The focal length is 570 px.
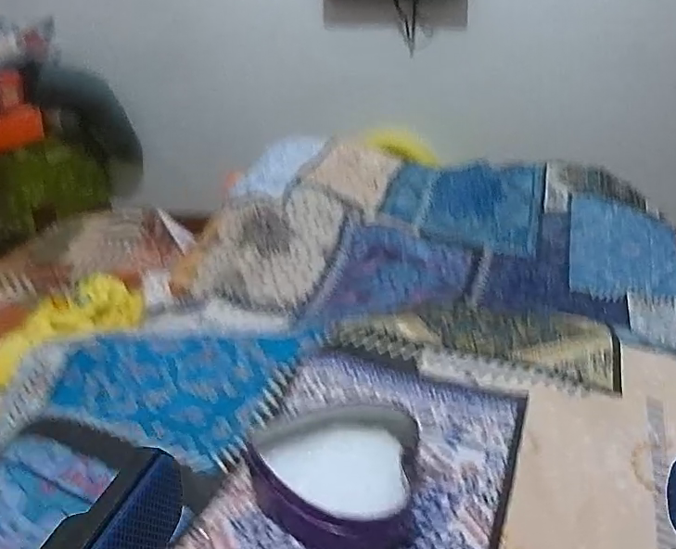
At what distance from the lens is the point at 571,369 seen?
425mm

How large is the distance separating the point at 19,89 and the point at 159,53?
48.6 centimetres

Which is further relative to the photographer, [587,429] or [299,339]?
[299,339]

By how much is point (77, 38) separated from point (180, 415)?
1.910 m

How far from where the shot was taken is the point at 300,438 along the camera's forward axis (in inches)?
13.05

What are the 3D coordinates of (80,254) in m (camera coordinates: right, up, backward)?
(-0.591, 0.049, -1.215)

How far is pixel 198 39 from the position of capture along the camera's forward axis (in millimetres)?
1691

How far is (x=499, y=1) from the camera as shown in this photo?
4.575 ft

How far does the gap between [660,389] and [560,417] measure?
102 millimetres

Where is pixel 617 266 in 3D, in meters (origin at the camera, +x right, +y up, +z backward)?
(0.398, 0.014, -0.753)

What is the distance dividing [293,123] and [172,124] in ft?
1.442

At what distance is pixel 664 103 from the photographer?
1.355m

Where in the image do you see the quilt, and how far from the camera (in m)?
(559, 534), 0.281 m

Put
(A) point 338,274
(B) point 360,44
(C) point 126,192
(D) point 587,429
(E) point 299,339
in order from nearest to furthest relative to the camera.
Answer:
(D) point 587,429
(E) point 299,339
(A) point 338,274
(B) point 360,44
(C) point 126,192

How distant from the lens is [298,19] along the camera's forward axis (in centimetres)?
158.3

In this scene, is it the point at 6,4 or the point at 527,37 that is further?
the point at 6,4

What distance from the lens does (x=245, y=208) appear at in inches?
34.05

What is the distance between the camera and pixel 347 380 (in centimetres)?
41.6
